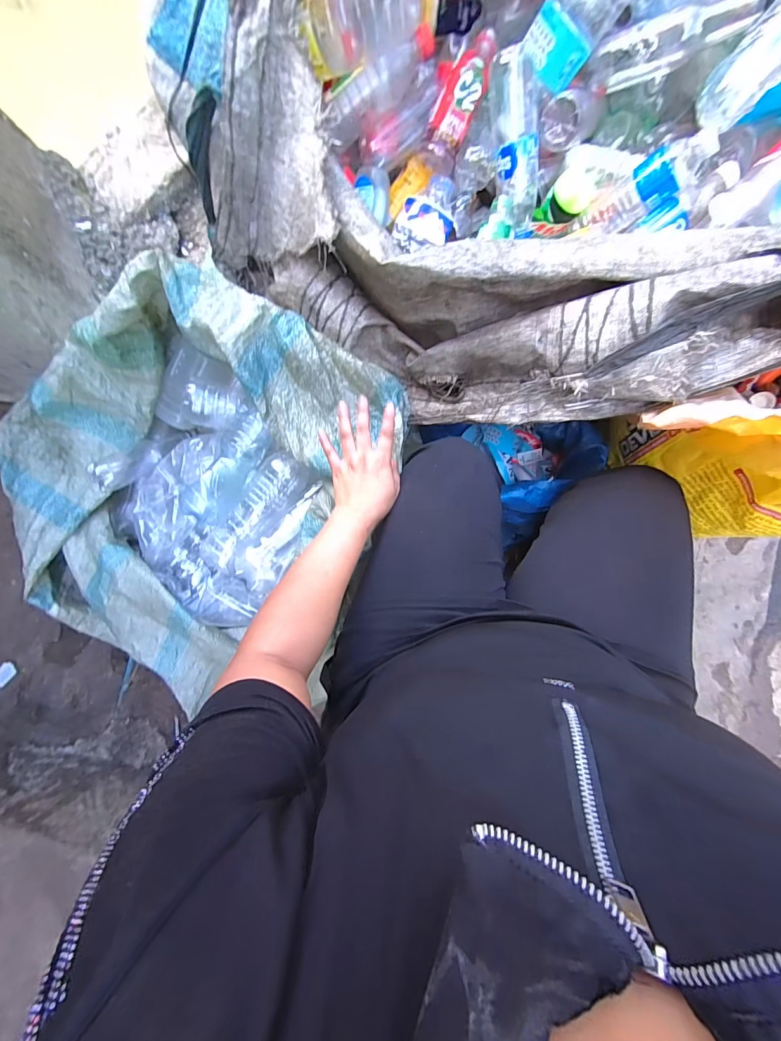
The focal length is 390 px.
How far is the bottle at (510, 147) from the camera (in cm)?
58.2
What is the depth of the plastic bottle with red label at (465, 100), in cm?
56.5
